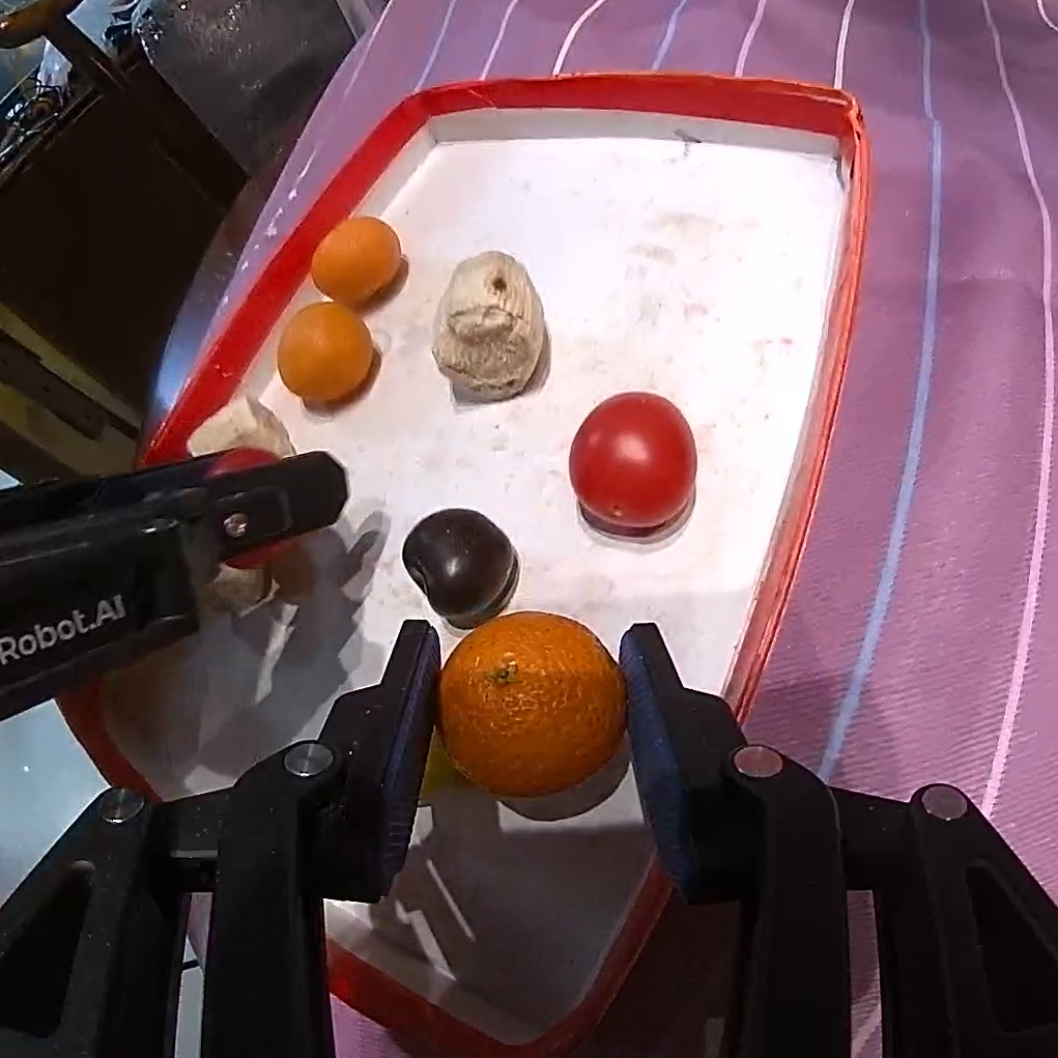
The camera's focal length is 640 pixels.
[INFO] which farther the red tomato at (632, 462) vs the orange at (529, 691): red tomato
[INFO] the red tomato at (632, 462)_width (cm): 3.0
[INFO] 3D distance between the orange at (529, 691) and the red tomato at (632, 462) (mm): 60
